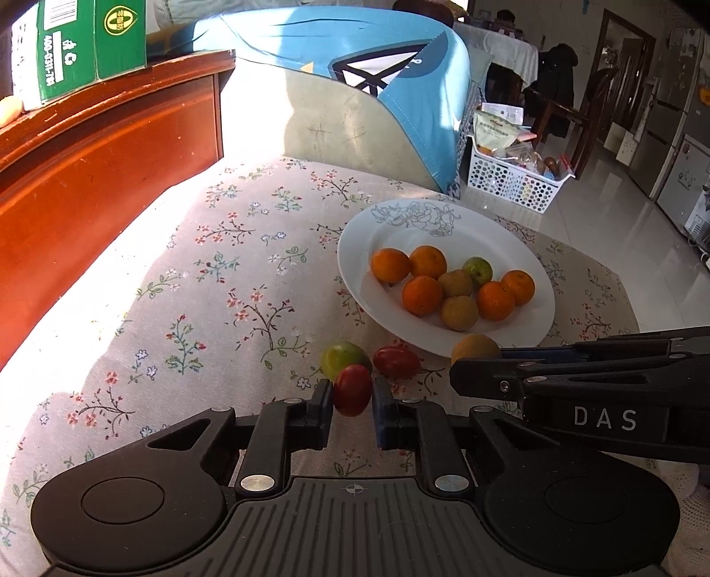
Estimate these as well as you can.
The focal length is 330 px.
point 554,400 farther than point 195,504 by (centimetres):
4
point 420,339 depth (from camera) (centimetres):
23
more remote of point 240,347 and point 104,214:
point 104,214
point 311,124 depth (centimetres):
37
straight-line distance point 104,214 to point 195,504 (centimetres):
34
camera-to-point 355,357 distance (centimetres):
20
